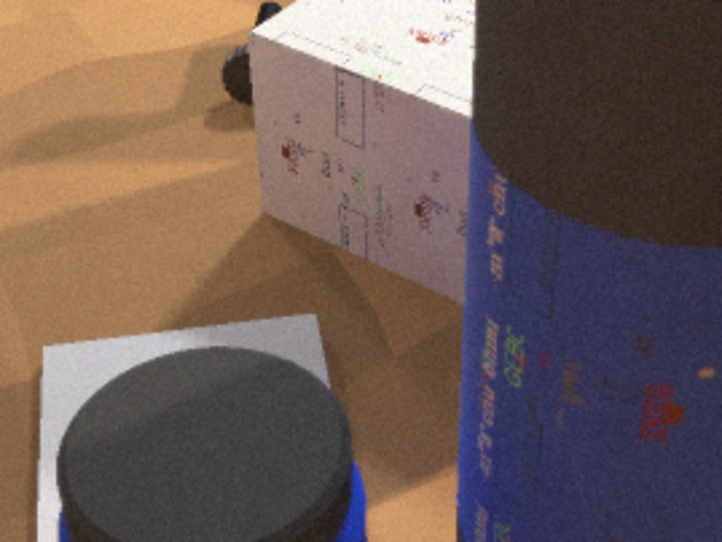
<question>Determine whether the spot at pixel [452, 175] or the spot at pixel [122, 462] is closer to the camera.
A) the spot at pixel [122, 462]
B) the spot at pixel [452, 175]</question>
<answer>A)</answer>
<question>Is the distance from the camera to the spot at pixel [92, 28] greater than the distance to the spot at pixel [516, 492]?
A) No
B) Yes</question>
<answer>B)</answer>
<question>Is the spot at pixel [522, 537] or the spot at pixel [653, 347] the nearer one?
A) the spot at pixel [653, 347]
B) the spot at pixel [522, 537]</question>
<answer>A)</answer>
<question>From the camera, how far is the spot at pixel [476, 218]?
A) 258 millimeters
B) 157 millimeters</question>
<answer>A)</answer>
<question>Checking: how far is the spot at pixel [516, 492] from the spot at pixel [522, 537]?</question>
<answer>12 millimeters</answer>
